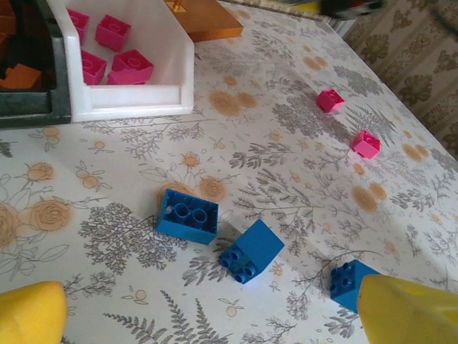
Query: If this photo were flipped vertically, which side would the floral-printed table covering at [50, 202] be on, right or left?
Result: Left.
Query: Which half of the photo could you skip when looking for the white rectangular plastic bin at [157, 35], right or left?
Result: Right.
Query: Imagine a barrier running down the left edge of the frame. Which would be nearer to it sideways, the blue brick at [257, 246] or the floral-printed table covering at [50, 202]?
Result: The floral-printed table covering.
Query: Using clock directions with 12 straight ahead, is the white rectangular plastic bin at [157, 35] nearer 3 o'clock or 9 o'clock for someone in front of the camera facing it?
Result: 3 o'clock.
